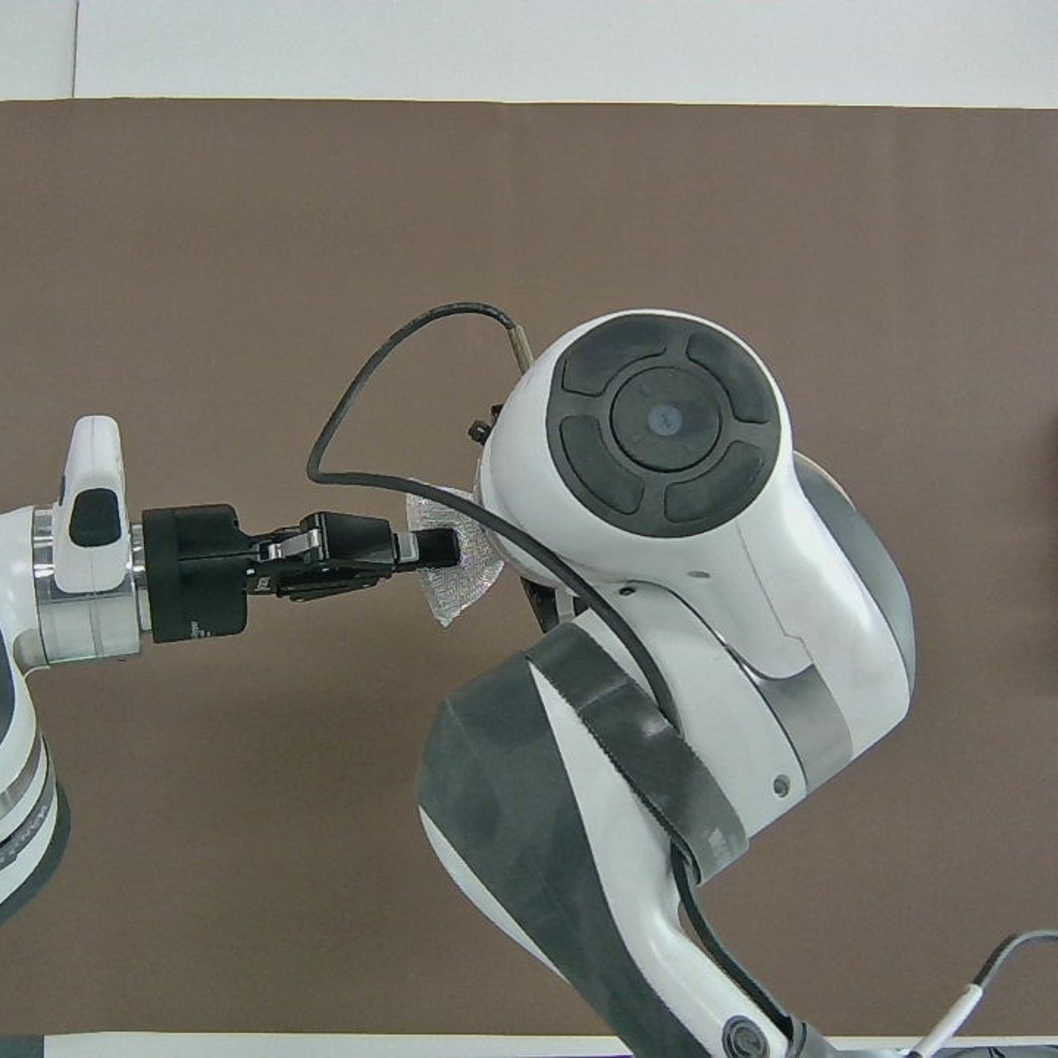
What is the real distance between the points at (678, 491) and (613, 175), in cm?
67.7
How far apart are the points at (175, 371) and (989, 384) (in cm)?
71.0
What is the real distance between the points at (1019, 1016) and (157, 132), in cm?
104.0
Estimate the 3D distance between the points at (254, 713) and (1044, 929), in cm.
66.6
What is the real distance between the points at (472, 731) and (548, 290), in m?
0.626
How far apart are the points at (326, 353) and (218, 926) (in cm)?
48.7
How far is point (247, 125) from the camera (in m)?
0.890
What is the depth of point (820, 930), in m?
0.819
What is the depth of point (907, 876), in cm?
81.9
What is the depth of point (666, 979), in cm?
30.2
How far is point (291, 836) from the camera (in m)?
0.830
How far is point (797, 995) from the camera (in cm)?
81.7
